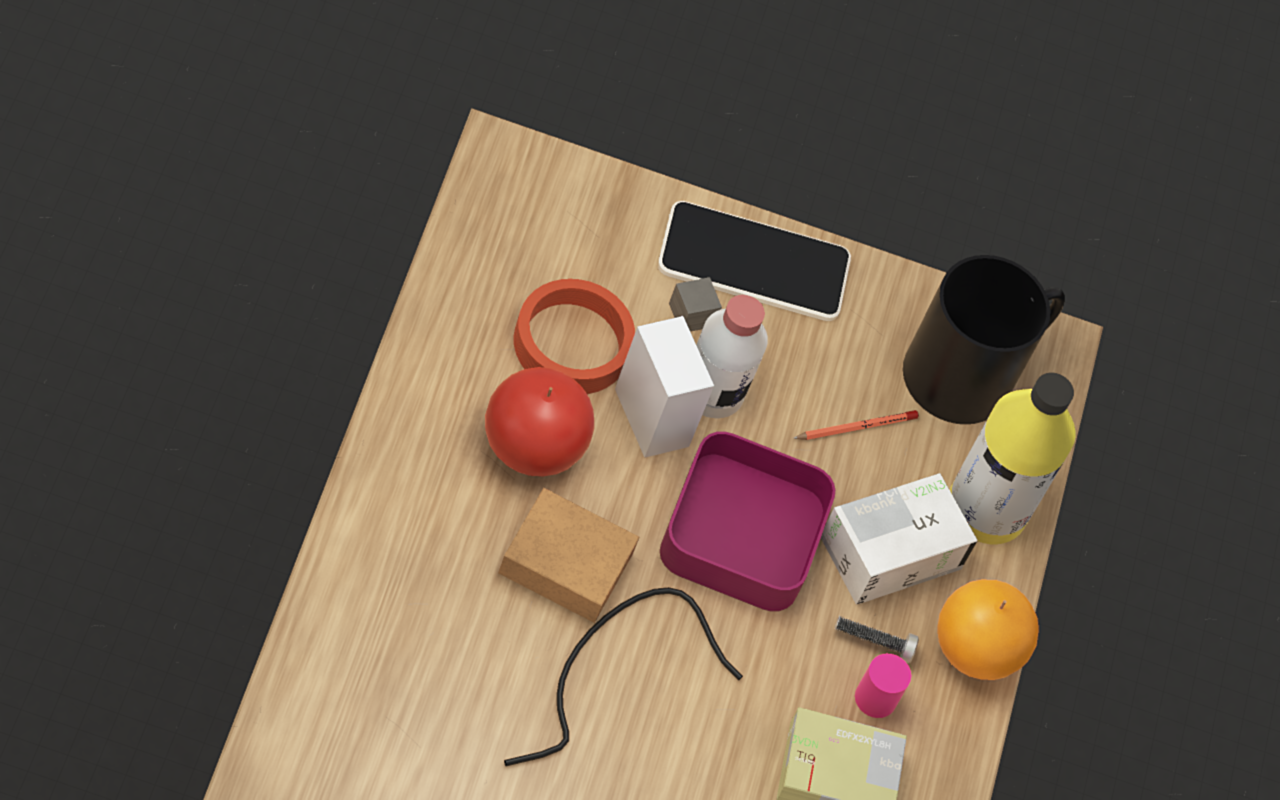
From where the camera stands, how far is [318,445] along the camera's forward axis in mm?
3641

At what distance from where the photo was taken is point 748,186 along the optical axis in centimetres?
393.6

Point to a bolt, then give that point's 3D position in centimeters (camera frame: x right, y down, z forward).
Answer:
(880, 637), at (18.3, 18.1, 259.1)

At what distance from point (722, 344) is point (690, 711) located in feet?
0.94

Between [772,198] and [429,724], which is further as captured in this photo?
[772,198]

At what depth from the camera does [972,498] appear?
8.656ft

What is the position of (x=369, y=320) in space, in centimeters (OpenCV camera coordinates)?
(-29.8, -8.7, 373.6)

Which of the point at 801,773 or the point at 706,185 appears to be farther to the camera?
the point at 706,185

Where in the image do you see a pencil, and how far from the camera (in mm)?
(859,425), 2700 mm

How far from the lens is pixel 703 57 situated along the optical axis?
13.196ft

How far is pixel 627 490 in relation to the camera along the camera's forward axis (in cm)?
263.4

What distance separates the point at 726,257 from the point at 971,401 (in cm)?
23.4

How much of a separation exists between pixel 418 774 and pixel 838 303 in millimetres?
555

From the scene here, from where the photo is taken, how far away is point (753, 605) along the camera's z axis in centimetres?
260.1

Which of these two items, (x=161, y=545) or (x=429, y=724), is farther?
(x=161, y=545)

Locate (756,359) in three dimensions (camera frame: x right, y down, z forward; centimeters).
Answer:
(9.0, -3.1, 262.2)

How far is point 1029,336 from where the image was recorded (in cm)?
270.5

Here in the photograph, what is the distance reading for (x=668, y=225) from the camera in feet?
9.07

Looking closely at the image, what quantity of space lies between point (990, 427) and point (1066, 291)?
4.563 feet
